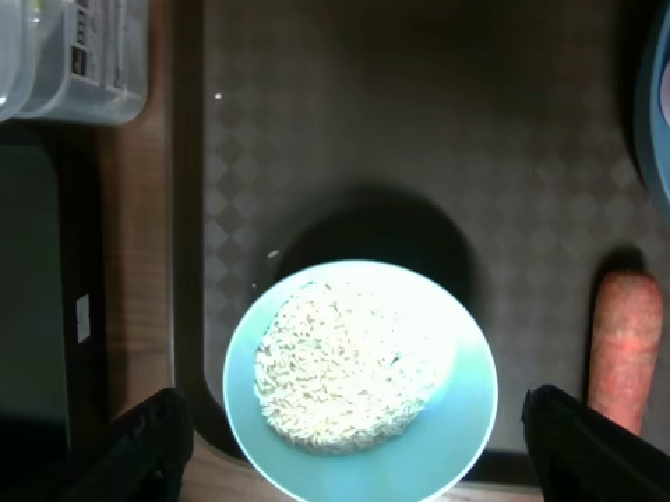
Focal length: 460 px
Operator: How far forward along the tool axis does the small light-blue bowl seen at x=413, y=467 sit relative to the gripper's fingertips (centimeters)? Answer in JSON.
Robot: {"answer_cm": 7.9}
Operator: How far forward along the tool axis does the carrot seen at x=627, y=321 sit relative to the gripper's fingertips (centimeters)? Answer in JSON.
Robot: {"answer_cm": 9.8}
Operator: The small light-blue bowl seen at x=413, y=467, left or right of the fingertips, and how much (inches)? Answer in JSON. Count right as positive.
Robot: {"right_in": 1.2}
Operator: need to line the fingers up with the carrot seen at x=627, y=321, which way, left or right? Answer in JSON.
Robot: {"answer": "right"}
